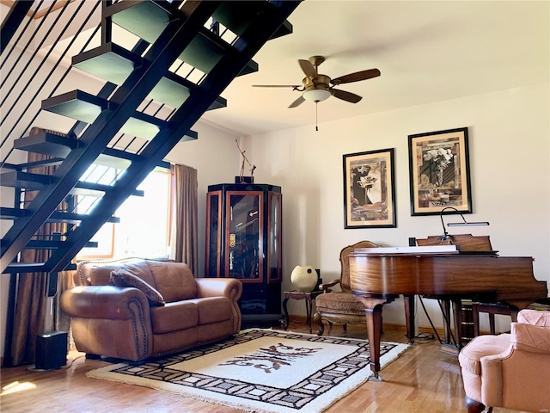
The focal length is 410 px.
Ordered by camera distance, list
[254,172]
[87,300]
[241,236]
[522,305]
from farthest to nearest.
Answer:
[254,172]
[241,236]
[87,300]
[522,305]

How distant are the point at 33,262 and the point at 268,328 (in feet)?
9.10

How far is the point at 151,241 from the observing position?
16.6 feet

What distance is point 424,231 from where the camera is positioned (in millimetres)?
5082

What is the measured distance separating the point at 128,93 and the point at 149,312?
1961mm

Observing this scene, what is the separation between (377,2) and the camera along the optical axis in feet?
10.1

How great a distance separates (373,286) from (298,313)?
10.5 ft

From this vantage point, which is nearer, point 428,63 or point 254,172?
point 428,63

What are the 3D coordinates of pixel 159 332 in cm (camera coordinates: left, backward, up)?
(98, -346, -107)

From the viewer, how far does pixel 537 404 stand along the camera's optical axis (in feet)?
5.64

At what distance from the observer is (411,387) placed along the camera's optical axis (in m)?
2.79

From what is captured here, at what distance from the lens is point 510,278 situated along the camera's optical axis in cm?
290

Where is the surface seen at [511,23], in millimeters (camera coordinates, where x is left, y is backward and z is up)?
(-1954, -3357, 1507)

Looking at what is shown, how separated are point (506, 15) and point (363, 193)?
272cm

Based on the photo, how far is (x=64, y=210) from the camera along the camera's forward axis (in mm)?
3779

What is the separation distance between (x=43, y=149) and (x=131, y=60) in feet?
2.60

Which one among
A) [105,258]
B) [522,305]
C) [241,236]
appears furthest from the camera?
[241,236]

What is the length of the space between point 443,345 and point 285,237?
2836mm

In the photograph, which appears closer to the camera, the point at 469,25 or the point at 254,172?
the point at 469,25

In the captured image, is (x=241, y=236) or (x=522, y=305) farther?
(x=241, y=236)

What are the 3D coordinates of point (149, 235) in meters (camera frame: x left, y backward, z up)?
(1.56, -5.03, -0.36)

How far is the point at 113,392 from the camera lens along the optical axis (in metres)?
2.74

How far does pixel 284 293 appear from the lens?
18.3ft
